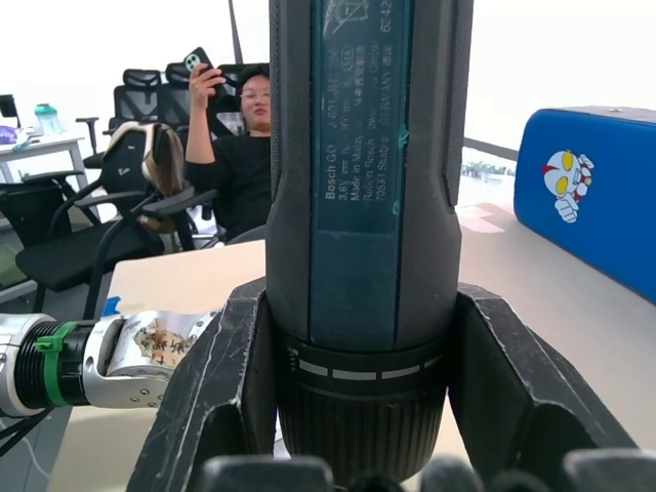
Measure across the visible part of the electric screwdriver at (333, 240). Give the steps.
True span ~ 3.4 cm
Endpoints: (266, 239), (459, 242)
Span in the image = sqrt((459 - 266)**2 + (242 - 239)**2) = 193 px
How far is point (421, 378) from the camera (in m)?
0.074
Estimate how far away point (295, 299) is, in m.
0.071
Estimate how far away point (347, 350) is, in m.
0.070
